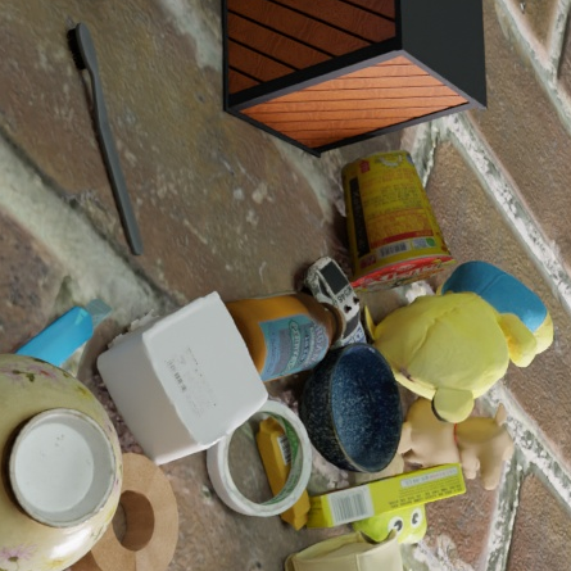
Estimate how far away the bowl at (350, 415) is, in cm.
102.6
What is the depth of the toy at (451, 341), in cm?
114.0
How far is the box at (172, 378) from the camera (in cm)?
86.4
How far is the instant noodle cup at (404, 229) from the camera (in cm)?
110.2
